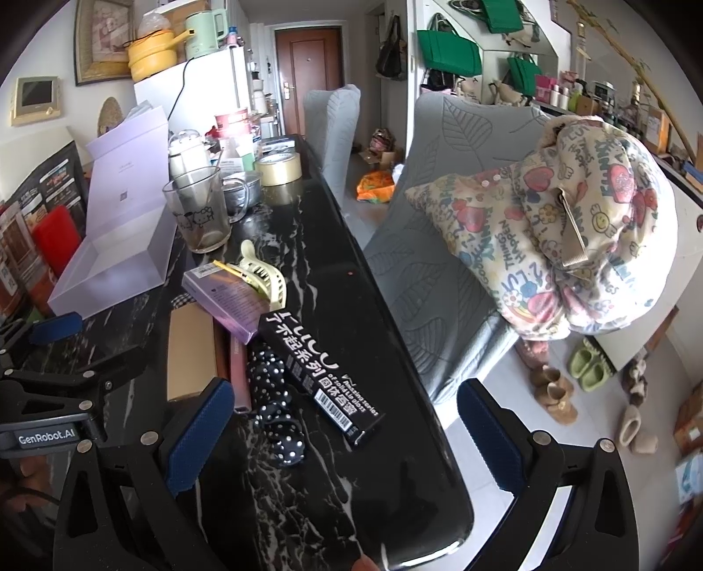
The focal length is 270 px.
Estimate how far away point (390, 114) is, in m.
2.05
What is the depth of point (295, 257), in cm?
33.1
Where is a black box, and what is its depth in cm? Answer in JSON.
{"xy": [323, 379], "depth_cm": 17.6}
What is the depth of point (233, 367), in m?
0.21
